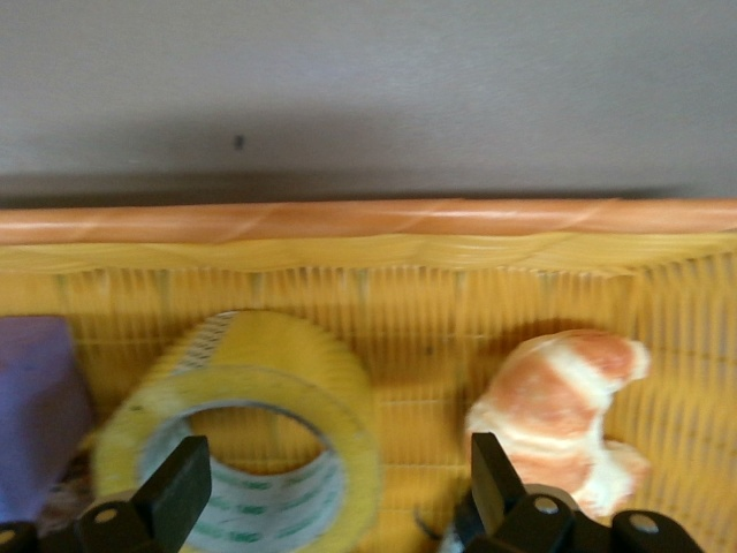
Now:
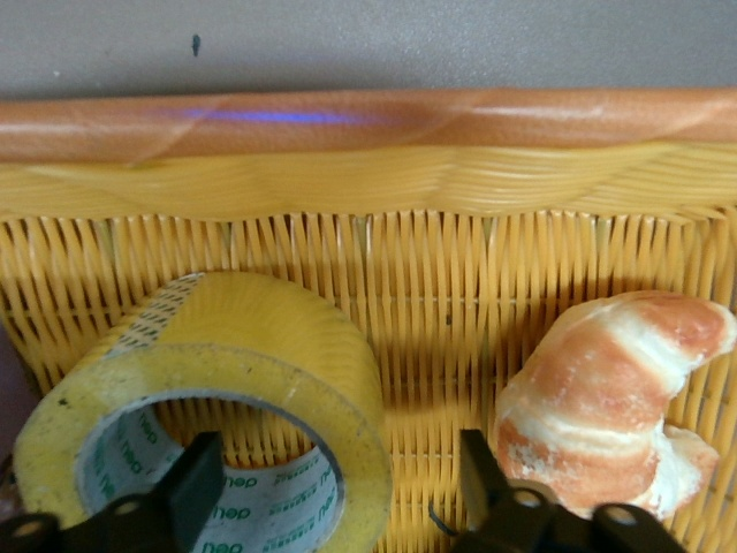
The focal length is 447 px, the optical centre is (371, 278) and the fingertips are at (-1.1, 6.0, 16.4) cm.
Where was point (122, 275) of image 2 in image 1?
[172, 313]
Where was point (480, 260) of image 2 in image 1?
[453, 304]
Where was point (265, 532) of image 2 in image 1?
[278, 524]
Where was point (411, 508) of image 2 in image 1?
[399, 513]
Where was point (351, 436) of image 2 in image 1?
[351, 438]
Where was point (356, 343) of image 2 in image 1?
[355, 368]
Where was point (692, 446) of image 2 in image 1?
[628, 456]
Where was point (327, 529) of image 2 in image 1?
[330, 517]
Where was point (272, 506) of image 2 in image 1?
[284, 504]
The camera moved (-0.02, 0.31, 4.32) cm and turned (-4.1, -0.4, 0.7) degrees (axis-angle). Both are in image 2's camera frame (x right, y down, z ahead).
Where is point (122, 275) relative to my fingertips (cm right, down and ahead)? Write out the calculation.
In image 1: (172, 313)
Lens distortion: small
Without the rotation = (172, 313) rotated by (4.1, 0.4, -0.7) degrees = (177, 283)
Parallax in x = 177 - 122 = 55 px
Pixels from centre = 177 - 371 = -194 px
Depth = (focal length × move right - pixels from centre × move ahead) / parallax = (447 × (-0.02) - (-194) × 4.32) / 55 = (-8.94 - (-838.08)) / 55 = 829.14 / 55 = 15.1 cm
Right of the camera = (x - centre x) × depth / focal length = (122 - 371) × 15.1 / 447 = -8.4 cm
Down from the camera = (y - centre y) × depth / focal length = (275 - 278) × 15.1 / 447 = -0.1 cm
From the fingertips = (right, down, depth) - fingertips = (-8.4, -0.1, 15.1) - (-1.1, 6.0, 16.4) = (-7.3, -6.1, -1.3) cm
Is that point where the fingertips would close? no
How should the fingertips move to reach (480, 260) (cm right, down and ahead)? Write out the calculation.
In image 1: (453, 304)
Lens distortion: small
Without the rotation = (453, 304) rotated by (4.1, 0.4, -0.7) degrees = (456, 271)
Parallax in x = 456 - 480 = -24 px
Pixels from centre = 456 - 371 = 85 px
Depth = (focal length × move right - pixels from centre × move ahead) / parallax = (447 × (-0.02) - 85 × 4.32) / (-24) = (-8.94 - 367.2) / (-24) = -376.14 / (-24) = 15.7 cm
Right of the camera = (x - centre x) × depth / focal length = (480 - 371) × 15.7 / 447 = 3.8 cm
Down from the camera = (y - centre y) × depth / focal length = (260 - 278) × 15.7 / 447 = -0.6 cm
From the fingertips = (right, down, depth) - fingertips = (3.8, -0.6, 15.7) - (-1.1, 6.0, 16.4) = (4.9, -6.6, -0.7) cm
Is that point where the fingertips would close? no
